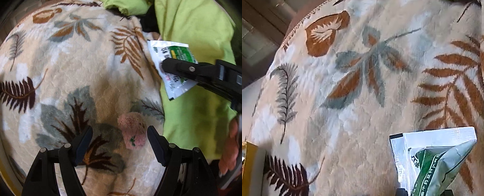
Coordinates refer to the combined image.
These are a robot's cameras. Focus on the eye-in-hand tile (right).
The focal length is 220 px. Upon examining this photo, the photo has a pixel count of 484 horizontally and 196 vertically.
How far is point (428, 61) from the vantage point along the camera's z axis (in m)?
0.25

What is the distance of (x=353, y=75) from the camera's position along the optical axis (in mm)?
321

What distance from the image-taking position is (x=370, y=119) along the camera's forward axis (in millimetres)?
265

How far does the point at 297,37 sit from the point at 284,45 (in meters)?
0.07

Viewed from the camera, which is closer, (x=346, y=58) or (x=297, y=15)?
(x=346, y=58)

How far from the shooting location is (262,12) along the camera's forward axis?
1287 millimetres

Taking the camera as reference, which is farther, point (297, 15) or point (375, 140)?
point (297, 15)

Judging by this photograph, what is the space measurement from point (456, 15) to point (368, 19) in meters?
0.16

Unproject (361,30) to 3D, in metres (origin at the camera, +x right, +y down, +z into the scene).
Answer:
(-0.006, -0.116, 0.375)

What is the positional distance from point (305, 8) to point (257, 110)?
31.7 cm

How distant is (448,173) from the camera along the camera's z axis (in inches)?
3.58

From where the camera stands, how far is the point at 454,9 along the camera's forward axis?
279 mm

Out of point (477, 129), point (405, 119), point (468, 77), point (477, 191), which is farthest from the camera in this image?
point (405, 119)

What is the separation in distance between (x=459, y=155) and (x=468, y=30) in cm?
20.3

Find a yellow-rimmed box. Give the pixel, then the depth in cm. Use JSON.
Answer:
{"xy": [249, 193], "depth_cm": 32.1}

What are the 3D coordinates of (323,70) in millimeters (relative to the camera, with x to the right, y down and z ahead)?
(-67, -47, 373)

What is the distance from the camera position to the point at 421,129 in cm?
21.8

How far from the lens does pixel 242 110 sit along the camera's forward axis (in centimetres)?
194.1
